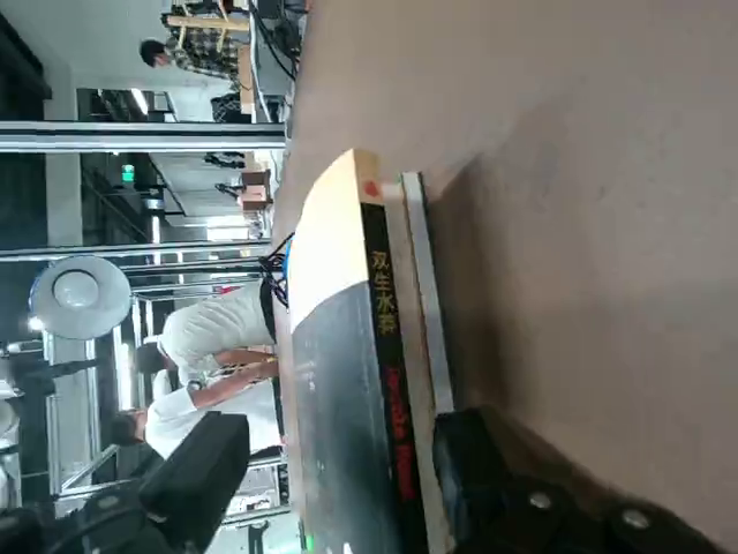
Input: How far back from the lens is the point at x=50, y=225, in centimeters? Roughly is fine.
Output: The camera is 505 centimetres from the point at x=50, y=225.
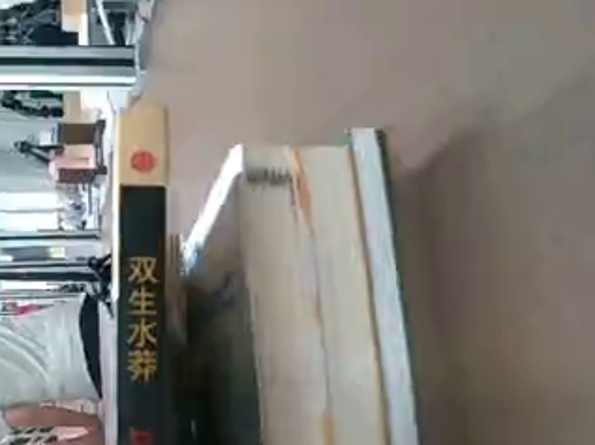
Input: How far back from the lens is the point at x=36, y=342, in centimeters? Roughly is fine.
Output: The camera is 209 centimetres from the point at x=36, y=342.
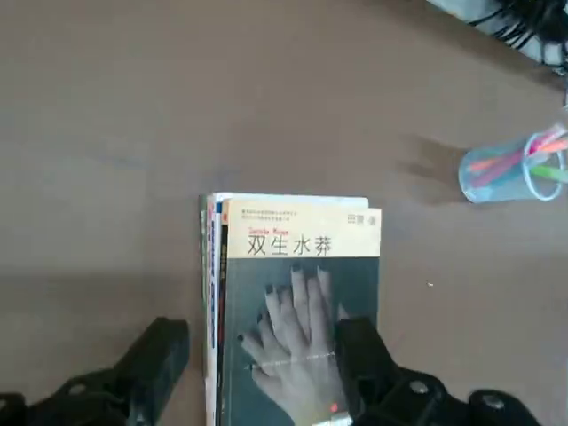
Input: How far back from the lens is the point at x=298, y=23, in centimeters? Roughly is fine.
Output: The camera is 39 centimetres from the point at x=298, y=23.
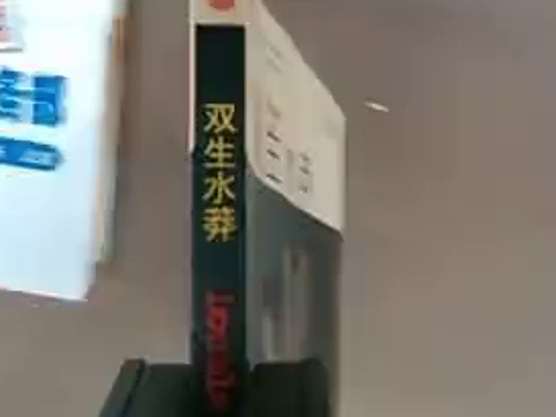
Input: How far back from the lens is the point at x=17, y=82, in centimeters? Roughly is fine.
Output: The camera is 39 centimetres from the point at x=17, y=82.
